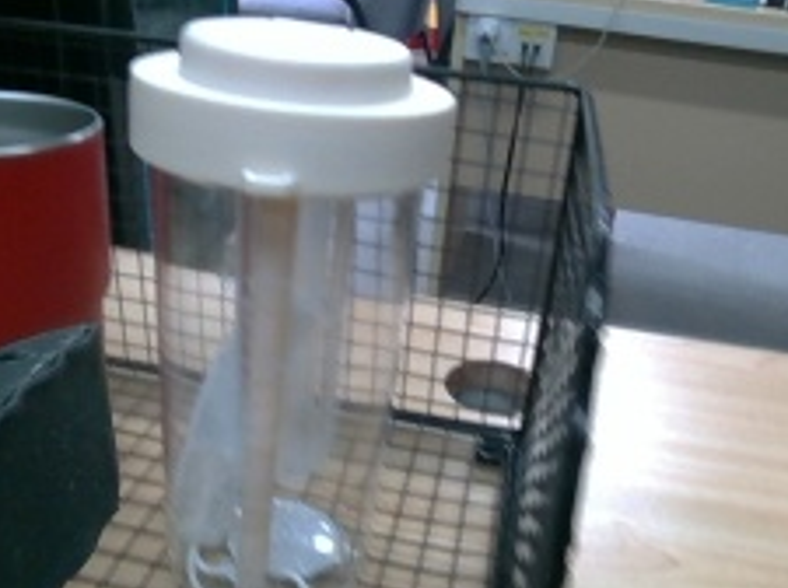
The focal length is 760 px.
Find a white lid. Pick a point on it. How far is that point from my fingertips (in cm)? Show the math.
Where the fingertips would meet: at (482, 345), depth ≈ 11.2 cm
White lid: at (285, 106), depth ≈ 16.9 cm
Forward = object depth − fingertip depth = 16.9 − 11.2 = 5.7 cm
Right of the fingertips ≈ -3.9 cm
Down from the fingertips ≈ -4.9 cm
Total distance = √(forward² + right² + down²) = √(5.7² + (-3.9)² + (-4.9)²) = 8.5 cm
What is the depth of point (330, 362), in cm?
19.9
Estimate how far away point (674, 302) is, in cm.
195.9
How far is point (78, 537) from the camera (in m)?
0.080
